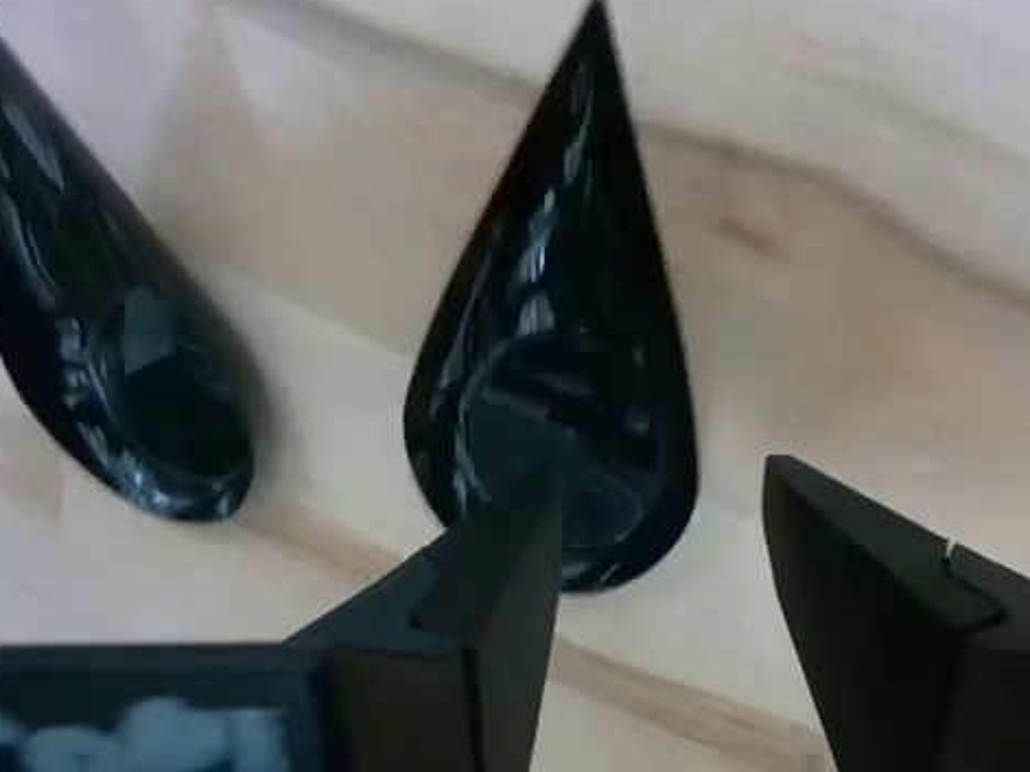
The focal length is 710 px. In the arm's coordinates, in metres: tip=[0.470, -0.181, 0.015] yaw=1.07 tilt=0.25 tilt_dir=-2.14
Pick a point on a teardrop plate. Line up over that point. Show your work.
Teardrop plate: pixel (556, 359)
Spot straight below the gripper: (684, 478)
Gap right in the image ≈ -0.019 m
Gap up in the image ≈ 0.020 m
Image right, in the arm's axes = (cos(yaw), sin(yaw)) = (cos(1.07), sin(1.07)) = (0.480, 0.877)
Image up, in the arm's axes = (-sin(yaw), cos(yaw)) = (-0.877, 0.480)
Move = gap right * image right + gap up * image up = -0.019 * (0.480, 0.877) + 0.020 * (-0.877, 0.480) = (-0.027, -0.007) m
Goal = tip + move = (0.470, -0.181) + (-0.027, -0.007) = (0.443, -0.188) m
Distance to move = sqrt((-0.027)^2 + (-0.007)^2) = 0.028 m
Lined up already (within 0.02 m)? 0.028 >= 0.02, so no
